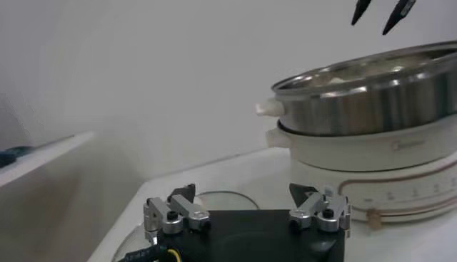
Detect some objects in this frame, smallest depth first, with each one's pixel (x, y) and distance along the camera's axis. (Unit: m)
- stainless steel steamer pot: [411, 87], 0.268 m
- white electric cooker: [409, 174], 0.302 m
- dark blue cloth: [8, 156], 0.454 m

